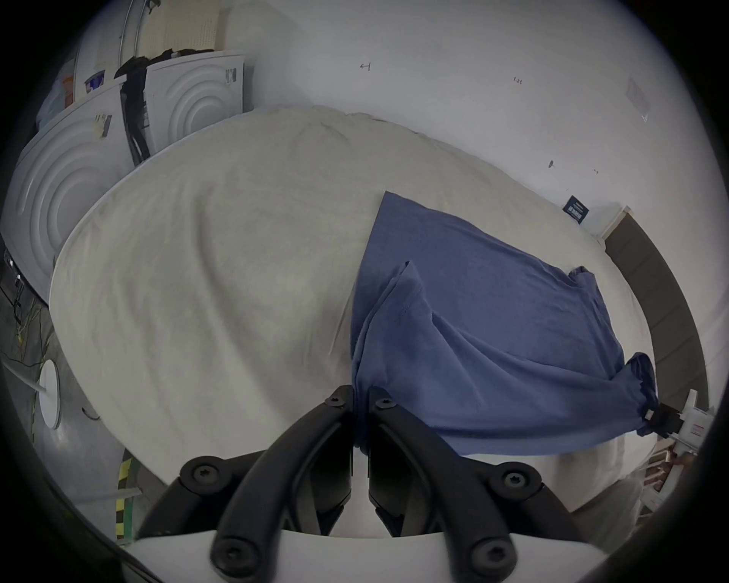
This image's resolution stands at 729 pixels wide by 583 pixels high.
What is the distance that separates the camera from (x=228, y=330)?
16.4 centimetres

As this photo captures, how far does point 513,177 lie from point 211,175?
3.961ft

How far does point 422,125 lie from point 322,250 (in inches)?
37.46

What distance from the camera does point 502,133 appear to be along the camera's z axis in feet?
2.225

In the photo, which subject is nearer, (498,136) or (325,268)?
(325,268)

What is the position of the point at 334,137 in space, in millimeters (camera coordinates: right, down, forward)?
(-79, -404, 468)

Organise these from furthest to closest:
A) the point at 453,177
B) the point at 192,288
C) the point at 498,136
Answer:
the point at 498,136 → the point at 453,177 → the point at 192,288

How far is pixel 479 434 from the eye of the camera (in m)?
0.161

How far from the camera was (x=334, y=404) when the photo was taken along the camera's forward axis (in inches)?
3.45

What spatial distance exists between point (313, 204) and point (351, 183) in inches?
3.64

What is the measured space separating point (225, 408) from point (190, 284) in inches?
5.11

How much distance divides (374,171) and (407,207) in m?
0.127

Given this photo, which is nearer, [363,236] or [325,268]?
[325,268]

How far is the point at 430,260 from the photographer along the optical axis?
262mm

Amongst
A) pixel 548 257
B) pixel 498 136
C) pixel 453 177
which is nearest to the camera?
pixel 548 257

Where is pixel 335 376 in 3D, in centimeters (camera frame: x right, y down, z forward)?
(-2.4, 6.8, 16.5)

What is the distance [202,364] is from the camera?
141 millimetres

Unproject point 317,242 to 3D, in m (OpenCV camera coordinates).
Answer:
(-0.055, -0.058, 0.241)

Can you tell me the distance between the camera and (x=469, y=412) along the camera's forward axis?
0.550ft

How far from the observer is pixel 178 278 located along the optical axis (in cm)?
17.5

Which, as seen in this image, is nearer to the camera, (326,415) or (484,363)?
(326,415)

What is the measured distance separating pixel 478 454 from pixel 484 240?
302 millimetres

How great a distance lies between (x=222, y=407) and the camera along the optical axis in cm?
12.9
